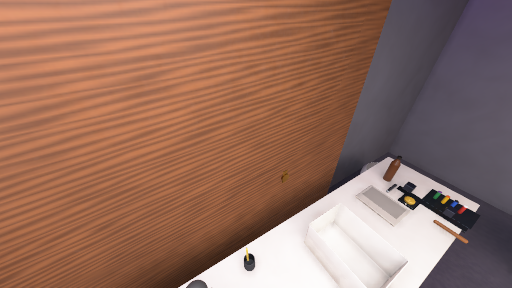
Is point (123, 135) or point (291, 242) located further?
point (291, 242)

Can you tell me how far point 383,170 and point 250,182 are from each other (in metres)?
1.341

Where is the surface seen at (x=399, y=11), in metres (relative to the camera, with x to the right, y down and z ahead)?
(1.125, -1.038, 1.420)

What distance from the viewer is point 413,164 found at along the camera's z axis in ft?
9.388

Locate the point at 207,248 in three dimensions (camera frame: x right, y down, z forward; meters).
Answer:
(-0.342, 0.737, 1.277)

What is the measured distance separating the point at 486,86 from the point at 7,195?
3.697 m

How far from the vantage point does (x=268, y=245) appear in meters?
1.163

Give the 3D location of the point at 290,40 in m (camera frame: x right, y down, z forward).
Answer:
(0.151, -0.454, 0.794)

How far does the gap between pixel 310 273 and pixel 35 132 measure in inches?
52.07

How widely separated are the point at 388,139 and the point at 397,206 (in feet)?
6.029

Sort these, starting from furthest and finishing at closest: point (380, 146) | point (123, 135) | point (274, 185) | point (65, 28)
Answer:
point (380, 146) → point (274, 185) → point (123, 135) → point (65, 28)

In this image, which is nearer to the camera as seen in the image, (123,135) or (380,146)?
(123,135)

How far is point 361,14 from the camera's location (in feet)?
3.067

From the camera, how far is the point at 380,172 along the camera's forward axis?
167.5 cm

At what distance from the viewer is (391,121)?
8.193 ft

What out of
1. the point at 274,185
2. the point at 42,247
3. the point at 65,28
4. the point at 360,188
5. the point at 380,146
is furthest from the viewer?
the point at 380,146

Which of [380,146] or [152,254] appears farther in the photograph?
[380,146]

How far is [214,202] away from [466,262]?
251.1 centimetres

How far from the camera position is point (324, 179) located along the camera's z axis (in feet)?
5.719

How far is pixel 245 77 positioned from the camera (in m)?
0.770

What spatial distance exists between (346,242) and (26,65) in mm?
1588

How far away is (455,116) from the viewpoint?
2288 millimetres

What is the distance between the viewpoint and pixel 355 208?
1.373 m
